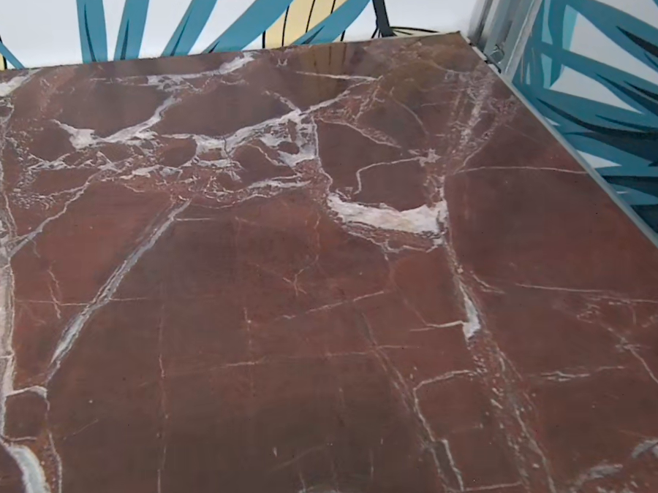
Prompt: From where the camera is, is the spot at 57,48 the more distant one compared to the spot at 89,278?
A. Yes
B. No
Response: A.

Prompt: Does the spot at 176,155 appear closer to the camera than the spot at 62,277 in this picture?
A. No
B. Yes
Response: A.

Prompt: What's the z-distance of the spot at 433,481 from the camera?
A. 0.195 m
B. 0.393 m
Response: A.

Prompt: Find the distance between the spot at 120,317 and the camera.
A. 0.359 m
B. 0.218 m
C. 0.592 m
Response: B.

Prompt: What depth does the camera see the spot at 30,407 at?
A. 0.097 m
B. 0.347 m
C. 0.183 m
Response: C.

